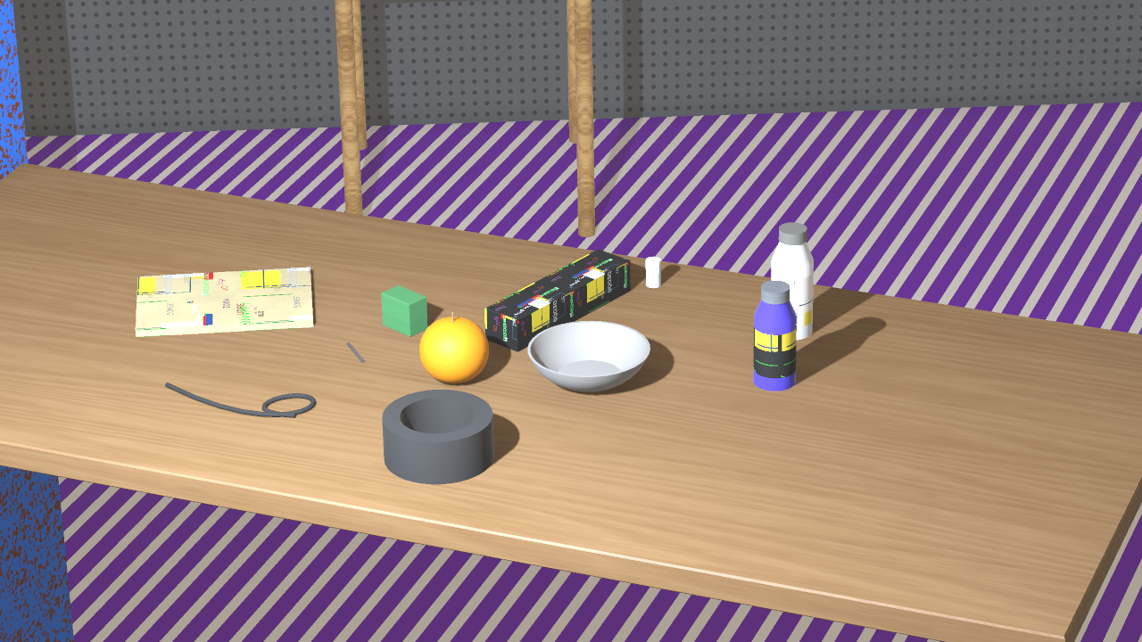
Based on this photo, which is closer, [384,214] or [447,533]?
[447,533]

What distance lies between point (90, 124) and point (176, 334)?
2.405 m

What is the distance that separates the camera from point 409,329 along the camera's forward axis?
3.738 m

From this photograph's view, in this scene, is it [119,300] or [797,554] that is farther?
[119,300]

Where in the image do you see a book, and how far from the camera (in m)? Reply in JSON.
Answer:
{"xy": [224, 301], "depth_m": 3.806}

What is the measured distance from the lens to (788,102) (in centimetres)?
613.2

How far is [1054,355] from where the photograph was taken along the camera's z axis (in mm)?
3680

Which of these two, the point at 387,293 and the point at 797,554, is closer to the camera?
the point at 797,554

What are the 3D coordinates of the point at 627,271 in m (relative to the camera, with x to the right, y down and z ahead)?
(0.062, -0.054, 3.818)

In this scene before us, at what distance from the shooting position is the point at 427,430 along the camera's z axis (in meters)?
3.531

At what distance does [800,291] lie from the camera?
12.125ft

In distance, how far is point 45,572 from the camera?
438.4cm

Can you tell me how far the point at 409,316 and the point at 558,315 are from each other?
6.28 inches

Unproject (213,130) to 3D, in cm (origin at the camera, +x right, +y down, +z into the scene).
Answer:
(-62.9, -33.5, 611.3)

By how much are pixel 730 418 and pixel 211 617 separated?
51.36 inches

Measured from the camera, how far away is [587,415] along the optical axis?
3.577 meters

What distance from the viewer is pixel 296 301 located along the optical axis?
12.479 feet

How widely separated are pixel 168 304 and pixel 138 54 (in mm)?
2305

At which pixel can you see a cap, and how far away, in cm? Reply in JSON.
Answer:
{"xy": [653, 272], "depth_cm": 383.0}
